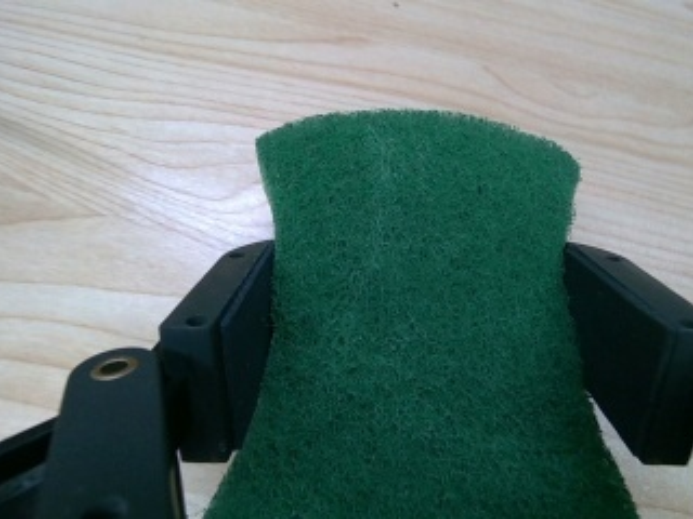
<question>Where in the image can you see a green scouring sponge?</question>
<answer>(421, 325)</answer>
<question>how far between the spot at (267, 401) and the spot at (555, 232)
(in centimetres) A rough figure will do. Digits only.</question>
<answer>7</answer>
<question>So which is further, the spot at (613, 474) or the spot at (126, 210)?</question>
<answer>spot at (126, 210)</answer>
